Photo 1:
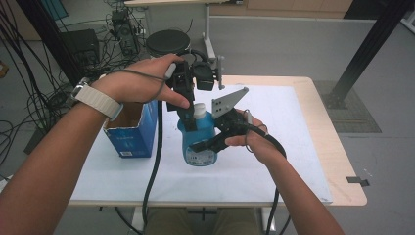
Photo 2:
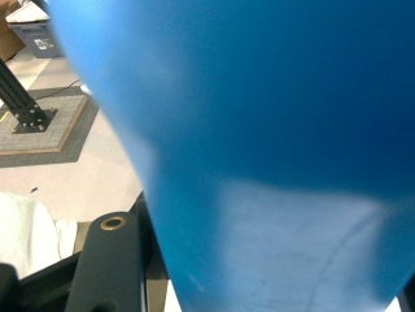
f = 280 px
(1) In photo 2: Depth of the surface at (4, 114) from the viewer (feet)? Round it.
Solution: Approx. 5 ft.
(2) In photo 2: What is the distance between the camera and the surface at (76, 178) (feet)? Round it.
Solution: Approx. 4 ft.
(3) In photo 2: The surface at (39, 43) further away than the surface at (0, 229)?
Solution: Yep.
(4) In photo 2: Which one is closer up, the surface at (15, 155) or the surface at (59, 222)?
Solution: The surface at (59, 222).
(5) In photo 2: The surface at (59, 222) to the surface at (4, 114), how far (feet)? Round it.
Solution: Approx. 5 ft.
